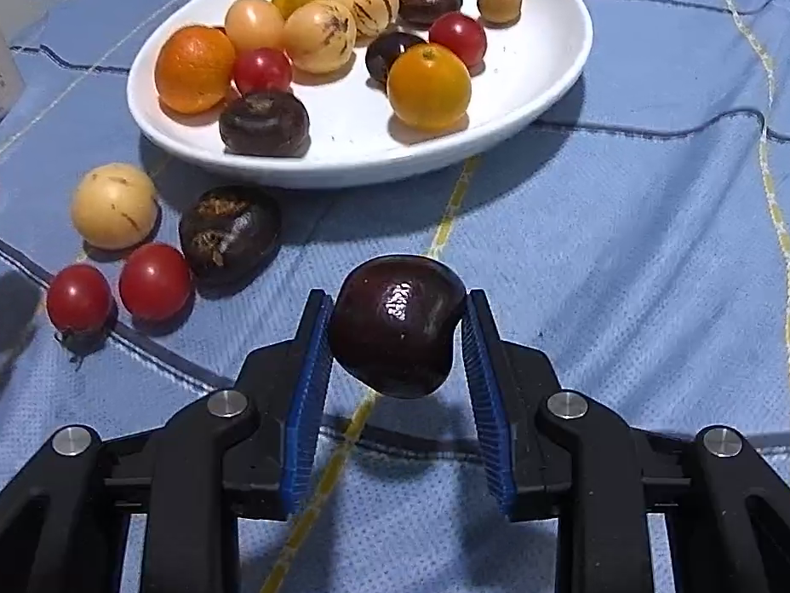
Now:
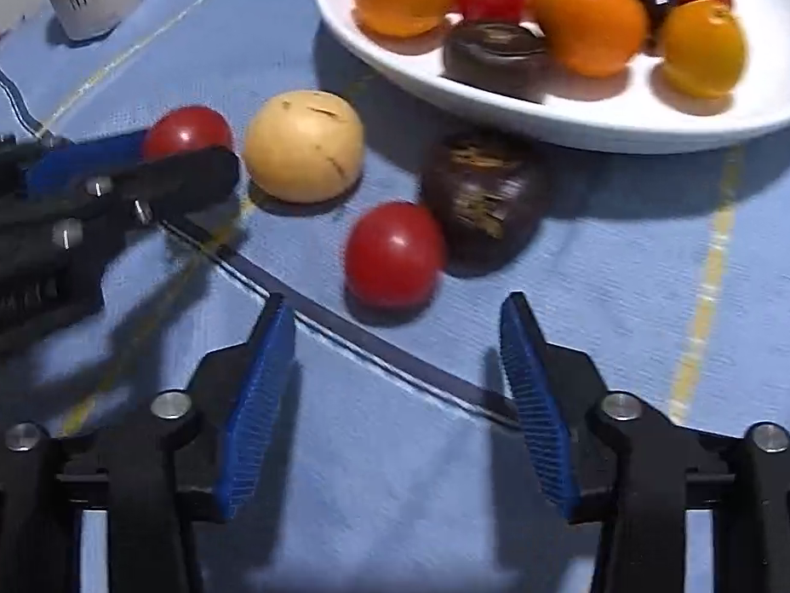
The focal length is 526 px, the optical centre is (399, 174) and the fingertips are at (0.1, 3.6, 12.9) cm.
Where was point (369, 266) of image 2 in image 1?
[133, 292]
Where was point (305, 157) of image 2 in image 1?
[106, 215]
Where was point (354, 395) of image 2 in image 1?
[134, 384]
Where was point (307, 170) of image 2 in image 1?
[109, 225]
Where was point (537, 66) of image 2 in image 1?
[290, 125]
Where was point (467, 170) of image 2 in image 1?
[206, 217]
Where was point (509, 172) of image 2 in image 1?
[236, 215]
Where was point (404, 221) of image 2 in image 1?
[159, 258]
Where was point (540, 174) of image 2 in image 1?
[266, 213]
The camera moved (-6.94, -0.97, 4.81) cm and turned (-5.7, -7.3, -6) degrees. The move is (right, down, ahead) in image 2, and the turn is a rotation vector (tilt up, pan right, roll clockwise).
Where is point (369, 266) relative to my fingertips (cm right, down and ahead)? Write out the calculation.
In image 1: (133, 292)
Lens distortion: too large to triangulate
Depth by eye ≈ 13.9 cm
Right of the camera = (x - centre x) · depth / focal length = (369 - 399) · 13.9 / 526 = -0.8 cm
Down from the camera = (y - centre y) · depth / focal length = (266 - 174) · 13.9 / 526 = 2.4 cm
From the fingertips = (right, down, depth) - fingertips = (-0.8, 2.4, 13.9) - (0.1, 3.6, 12.9) = (-0.9, -1.2, 1.0) cm
Between the fingers? maybe
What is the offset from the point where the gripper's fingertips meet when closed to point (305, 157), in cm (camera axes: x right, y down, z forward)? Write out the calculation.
In image 1: (106, 215)
Lens distortion: too large to triangulate
Depth by eye ≈ 16.7 cm
Right of the camera = (x - centre x) · depth / focal length = (305 - 399) · 16.7 / 526 = -3.0 cm
Down from the camera = (y - centre y) · depth / focal length = (157 - 174) · 16.7 / 526 = -0.5 cm
From the fingertips = (right, down, depth) - fingertips = (-3.0, -0.5, 16.7) - (0.1, 3.6, 12.9) = (-3.1, -4.1, 3.8) cm
Between the fingers? no
